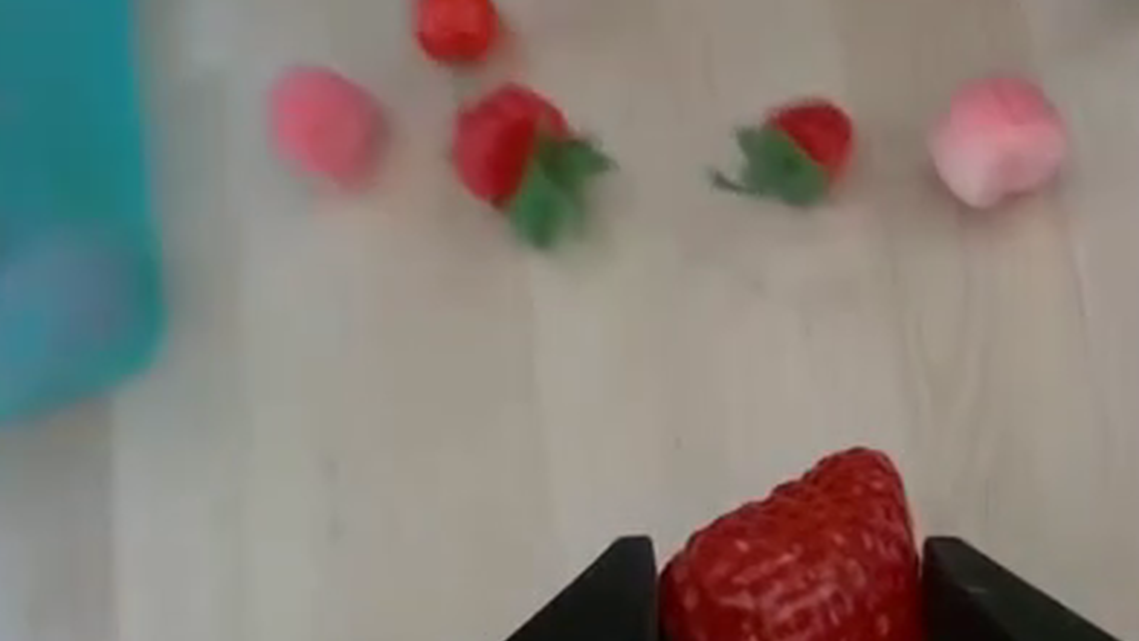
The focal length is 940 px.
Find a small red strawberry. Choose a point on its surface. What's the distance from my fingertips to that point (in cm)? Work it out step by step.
Where the fingertips would meet: pixel (767, 588), depth: about 11.0 cm
Small red strawberry: pixel (798, 149), depth: about 22.8 cm
Ahead = object depth - fingertip depth = 22.8 - 11.0 = 11.8 cm
Right of the fingertips: about 1.8 cm
Down from the fingertips: about -8.6 cm
Straight-line distance = sqrt(ahead^2 + right^2 + down^2) = sqrt(11.8^2 + 1.8^2 + (-8.6)^2) = 14.7 cm
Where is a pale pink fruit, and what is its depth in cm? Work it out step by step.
Pixel: (998, 140)
Edges: (969, 85), (1022, 191)
Size in pixels = sqrt((1022 - 969)^2 + (191 - 85)^2) = 119 px
Physical size: about 2.8 cm
Depth = focal length * physical size / size in pixels = 940 * 2.8 / 119 = 22.1 cm
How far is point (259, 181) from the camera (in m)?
0.285
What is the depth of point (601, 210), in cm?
26.0
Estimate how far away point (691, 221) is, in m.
0.253
